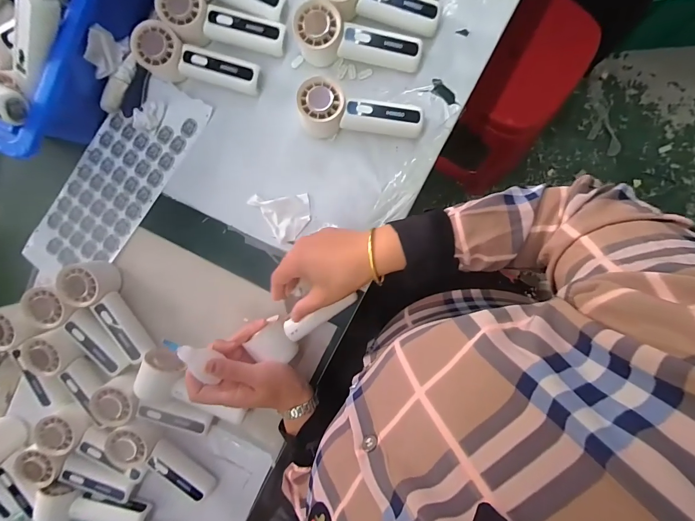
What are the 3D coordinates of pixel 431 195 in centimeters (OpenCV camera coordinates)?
(27.9, -21.7, 116.6)

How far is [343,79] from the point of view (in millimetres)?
465

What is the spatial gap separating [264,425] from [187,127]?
0.435 m

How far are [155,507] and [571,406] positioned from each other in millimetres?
619

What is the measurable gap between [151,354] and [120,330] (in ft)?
0.182

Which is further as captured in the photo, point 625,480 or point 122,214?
point 122,214

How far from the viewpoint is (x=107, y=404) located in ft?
1.530

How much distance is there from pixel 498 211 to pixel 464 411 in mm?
191

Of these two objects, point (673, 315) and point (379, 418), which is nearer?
point (673, 315)

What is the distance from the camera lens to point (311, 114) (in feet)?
1.384

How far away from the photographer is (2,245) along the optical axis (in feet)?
2.047

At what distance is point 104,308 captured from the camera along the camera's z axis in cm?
48.3

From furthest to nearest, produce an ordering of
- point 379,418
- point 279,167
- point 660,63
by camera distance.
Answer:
1. point 660,63
2. point 279,167
3. point 379,418

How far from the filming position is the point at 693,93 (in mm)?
1071

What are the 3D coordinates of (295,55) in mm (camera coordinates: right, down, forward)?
(-70, -273, 467)

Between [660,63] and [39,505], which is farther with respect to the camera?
[660,63]

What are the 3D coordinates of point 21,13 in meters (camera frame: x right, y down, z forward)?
(-0.345, -0.262, 0.372)

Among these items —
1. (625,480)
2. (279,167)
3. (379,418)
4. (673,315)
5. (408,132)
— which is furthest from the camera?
(279,167)

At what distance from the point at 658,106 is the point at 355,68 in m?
1.154

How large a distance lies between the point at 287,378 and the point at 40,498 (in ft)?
1.404

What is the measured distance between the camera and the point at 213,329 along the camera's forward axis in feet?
1.701

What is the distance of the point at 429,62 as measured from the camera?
0.457 meters

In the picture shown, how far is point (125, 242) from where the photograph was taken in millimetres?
513
